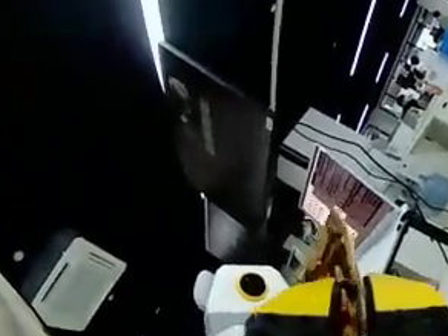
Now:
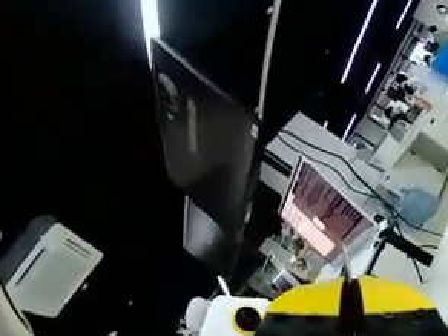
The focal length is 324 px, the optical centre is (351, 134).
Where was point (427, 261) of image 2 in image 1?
out of view
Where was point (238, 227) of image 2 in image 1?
[260, 224]
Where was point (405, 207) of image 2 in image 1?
[425, 192]
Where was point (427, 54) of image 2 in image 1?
[433, 40]
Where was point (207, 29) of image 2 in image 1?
[212, 33]
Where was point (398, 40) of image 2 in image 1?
[403, 28]
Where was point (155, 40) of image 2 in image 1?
[162, 45]
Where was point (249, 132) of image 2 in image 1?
[264, 126]
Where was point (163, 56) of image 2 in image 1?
[171, 59]
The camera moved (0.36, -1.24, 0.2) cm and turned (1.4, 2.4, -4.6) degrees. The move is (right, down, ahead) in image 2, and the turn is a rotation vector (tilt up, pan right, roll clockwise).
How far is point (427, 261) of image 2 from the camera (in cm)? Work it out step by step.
Same point in image 1: out of view, so can't triangulate
Depth by eye ≈ 80.2 cm
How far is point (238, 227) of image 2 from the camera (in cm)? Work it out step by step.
Same point in image 1: (260, 224)
Lens distortion: too large to triangulate
Depth by eye ≈ 90.0 cm
